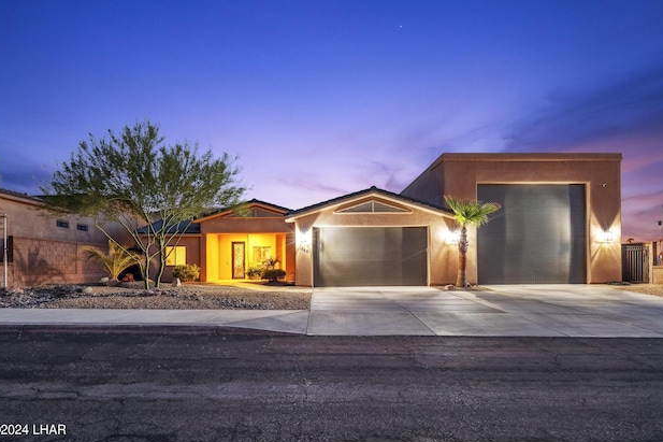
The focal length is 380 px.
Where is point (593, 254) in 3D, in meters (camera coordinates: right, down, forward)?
(12.65, 1.61, 18.23)

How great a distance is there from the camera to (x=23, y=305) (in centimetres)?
1076

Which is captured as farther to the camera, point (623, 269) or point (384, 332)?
point (623, 269)

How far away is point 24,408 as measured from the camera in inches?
165

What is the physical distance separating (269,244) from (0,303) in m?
13.1

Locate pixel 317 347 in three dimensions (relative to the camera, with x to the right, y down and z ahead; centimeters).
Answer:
(-25, 229, 683)

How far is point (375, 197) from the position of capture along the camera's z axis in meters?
17.4

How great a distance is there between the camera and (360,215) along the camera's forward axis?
1745cm

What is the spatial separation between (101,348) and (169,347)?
3.76ft

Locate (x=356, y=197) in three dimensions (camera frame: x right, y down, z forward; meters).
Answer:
(1.12, -1.06, 17.14)

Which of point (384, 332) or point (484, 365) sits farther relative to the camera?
point (384, 332)

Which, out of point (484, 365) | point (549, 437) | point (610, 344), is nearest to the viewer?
point (549, 437)

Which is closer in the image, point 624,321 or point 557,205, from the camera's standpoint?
point 624,321

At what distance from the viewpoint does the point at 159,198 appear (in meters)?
13.3

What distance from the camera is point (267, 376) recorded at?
17.4ft

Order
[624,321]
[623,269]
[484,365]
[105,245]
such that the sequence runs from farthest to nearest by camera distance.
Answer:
[105,245]
[623,269]
[624,321]
[484,365]

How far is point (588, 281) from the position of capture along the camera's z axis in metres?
18.1

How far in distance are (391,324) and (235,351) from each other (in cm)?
377

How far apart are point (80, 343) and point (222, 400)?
4269mm

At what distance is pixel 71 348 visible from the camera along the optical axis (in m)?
6.68

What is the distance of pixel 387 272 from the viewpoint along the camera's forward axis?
17.6 metres

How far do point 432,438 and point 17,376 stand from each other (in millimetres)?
5519

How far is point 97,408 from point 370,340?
4652 millimetres
